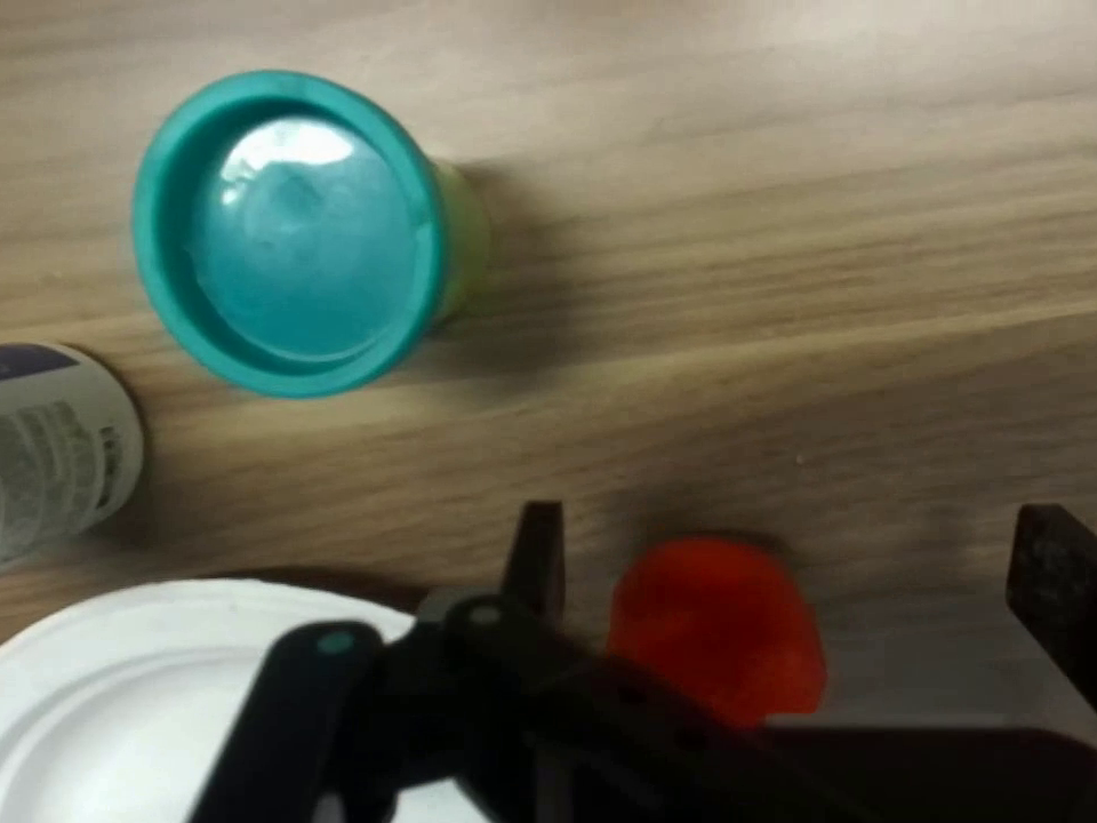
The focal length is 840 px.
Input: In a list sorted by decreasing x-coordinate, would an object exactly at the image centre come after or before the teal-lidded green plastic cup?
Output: before
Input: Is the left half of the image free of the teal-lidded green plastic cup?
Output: no
